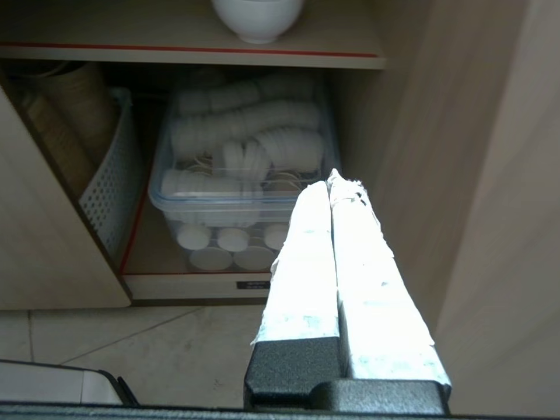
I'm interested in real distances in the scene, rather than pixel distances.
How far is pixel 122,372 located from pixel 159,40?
Roughly 586 millimetres
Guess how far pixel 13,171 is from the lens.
Roughly 448 millimetres
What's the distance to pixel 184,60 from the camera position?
Roughly 478 millimetres
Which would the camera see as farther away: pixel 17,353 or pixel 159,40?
Pixel 17,353
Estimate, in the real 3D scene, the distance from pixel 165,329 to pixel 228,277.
Roughly 182 millimetres
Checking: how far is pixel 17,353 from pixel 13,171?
Roughly 459 millimetres
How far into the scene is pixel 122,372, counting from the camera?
Roughly 711 millimetres
